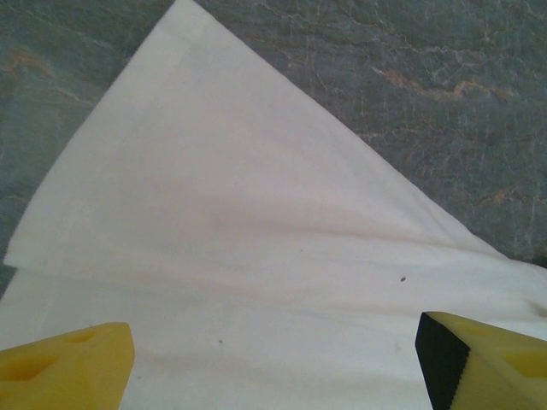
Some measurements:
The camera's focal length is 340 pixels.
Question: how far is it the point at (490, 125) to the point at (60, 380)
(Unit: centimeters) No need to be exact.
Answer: Roughly 37 centimeters

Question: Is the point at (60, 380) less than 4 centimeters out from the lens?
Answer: No

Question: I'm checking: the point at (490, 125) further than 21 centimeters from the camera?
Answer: Yes

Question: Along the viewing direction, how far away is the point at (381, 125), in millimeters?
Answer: Roughly 254 millimeters

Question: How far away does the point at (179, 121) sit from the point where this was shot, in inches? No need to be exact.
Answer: Roughly 7 inches

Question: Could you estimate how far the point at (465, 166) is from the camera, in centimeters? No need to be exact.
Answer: Roughly 30 centimeters

